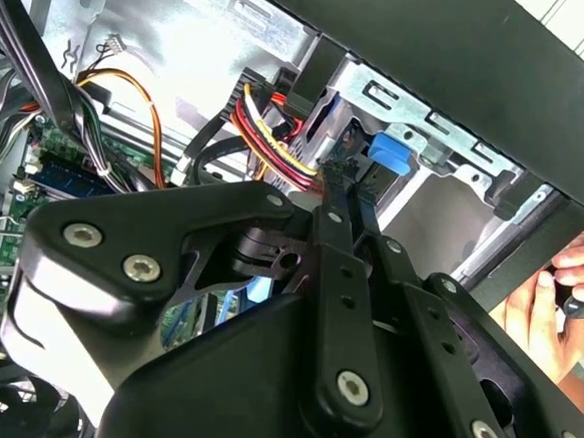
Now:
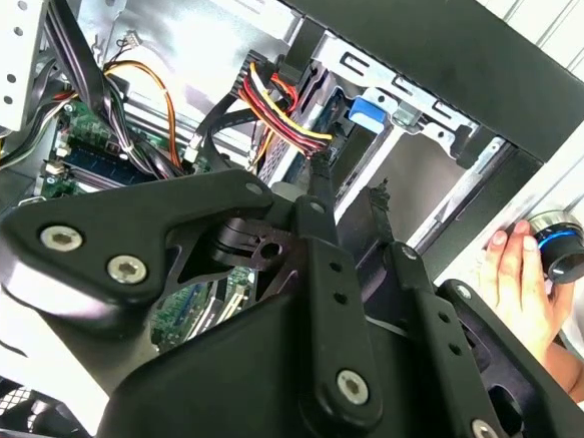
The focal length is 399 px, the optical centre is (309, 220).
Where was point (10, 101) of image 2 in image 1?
out of view
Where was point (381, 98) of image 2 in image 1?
[407, 134]
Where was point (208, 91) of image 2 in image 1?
[200, 105]
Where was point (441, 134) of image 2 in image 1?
[475, 178]
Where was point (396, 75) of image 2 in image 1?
[430, 110]
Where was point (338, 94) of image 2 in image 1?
[353, 125]
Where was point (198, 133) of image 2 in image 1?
[187, 154]
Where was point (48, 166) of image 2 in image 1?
[16, 184]
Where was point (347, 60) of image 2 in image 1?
[371, 91]
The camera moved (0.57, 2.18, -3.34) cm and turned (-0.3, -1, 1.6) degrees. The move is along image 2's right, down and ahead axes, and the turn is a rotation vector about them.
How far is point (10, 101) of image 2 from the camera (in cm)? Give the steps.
Same point in image 1: out of view, so can't triangulate
Estimated depth: about 16.6 cm
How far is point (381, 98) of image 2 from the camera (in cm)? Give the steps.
Same point in image 1: (407, 134)
Lens distortion: small
Corrected for the turn = (407, 134) rotated by (0.3, 1, -1.6) degrees = (412, 129)
Shift in x = 412 - 381 = 31 px
Pixels from centre = 412 - 309 = 103 px
Depth = (focal length * move right - pixels from centre * move ahead) / shift = (399 * 0.57 - 103 * (-3.34)) / 31 = (227.43 - (-344.02)) / 31 = 571.45 / 31 = 18.4 cm
